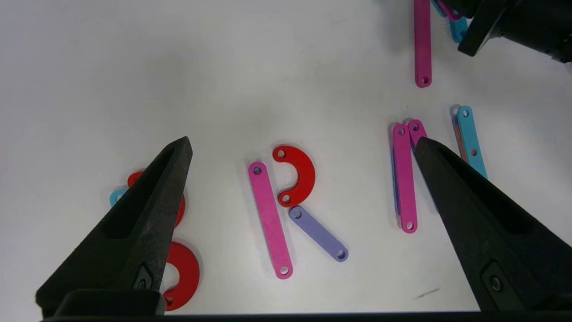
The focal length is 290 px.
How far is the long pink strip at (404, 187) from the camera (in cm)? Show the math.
Actual size ≈ 13.0 cm
Opposite edges: (399, 124), (409, 233)
Size in pixels = √((409 − 399)² + (233 − 124)²) = 109 px
Distance from the camera = focal length × actual size ÷ size in pixels = 290 × 13.0 ÷ 109 = 34.6 cm
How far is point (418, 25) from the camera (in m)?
0.355
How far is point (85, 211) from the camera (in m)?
0.292
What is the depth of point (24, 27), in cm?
28.8
